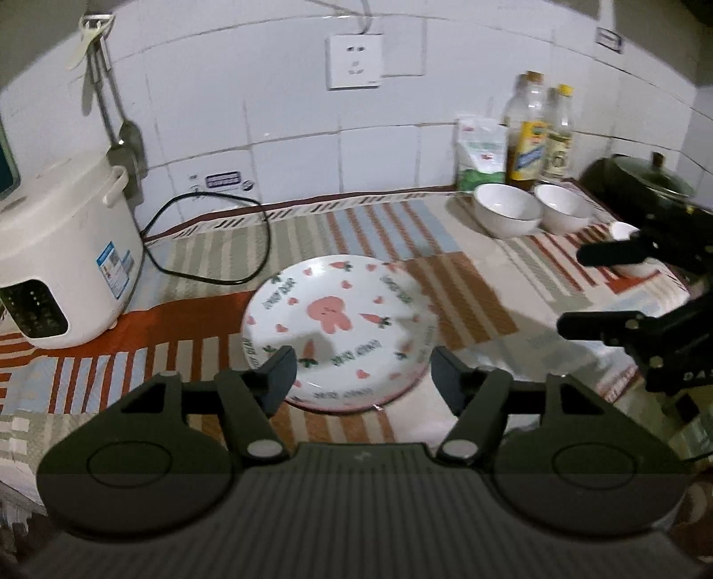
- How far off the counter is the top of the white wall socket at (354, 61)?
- Approximately 28.5 cm
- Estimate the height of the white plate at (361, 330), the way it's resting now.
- Approximately 4.3 cm
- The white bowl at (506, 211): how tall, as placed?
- Approximately 5.8 cm
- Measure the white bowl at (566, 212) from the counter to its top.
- Approximately 5.8 cm
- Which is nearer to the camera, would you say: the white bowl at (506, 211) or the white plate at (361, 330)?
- The white plate
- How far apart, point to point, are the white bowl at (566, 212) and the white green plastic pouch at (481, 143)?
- Approximately 21.5 cm
